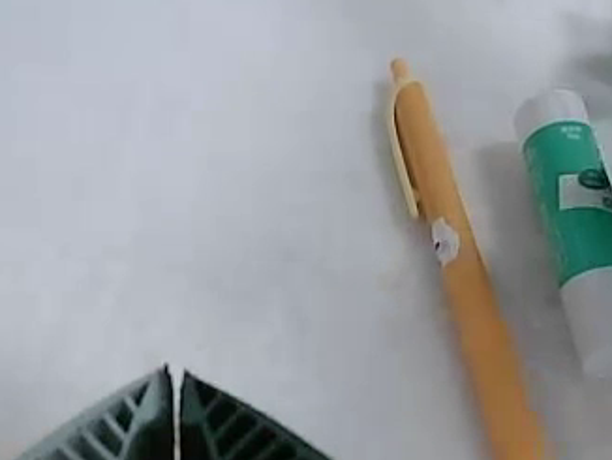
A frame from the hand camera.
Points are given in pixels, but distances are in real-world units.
Measured point to point, point (122,427) and point (363,175) are 17.5 cm apart.
Checking point (122,427) against point (363,175), the one with less depth is point (122,427).
In the real scene, point (335,175) and point (398,335) are separated by 5.9 cm, point to point.
From where the picture was taken, point (398,335) is about 25.1 cm away.
Relative to the camera, point (479,320) sits at a depth of 24.7 cm.
From the look of it, point (335,175) is 28.0 cm from the camera.
